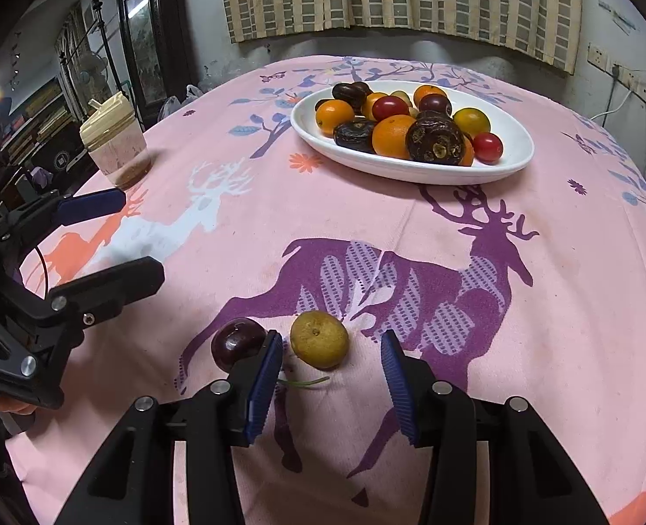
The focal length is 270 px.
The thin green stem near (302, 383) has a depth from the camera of 12 centimetres.
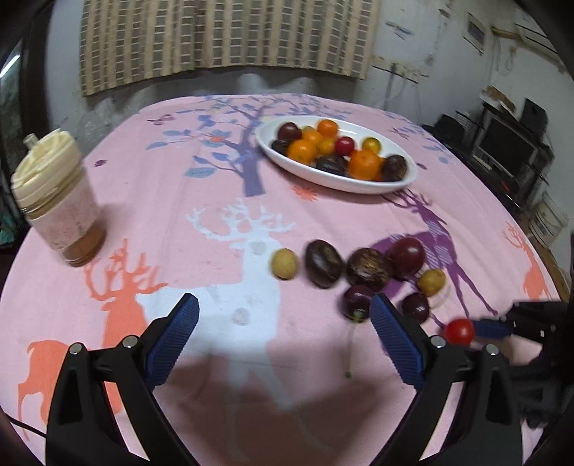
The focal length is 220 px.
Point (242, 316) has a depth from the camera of 15 centimetres.
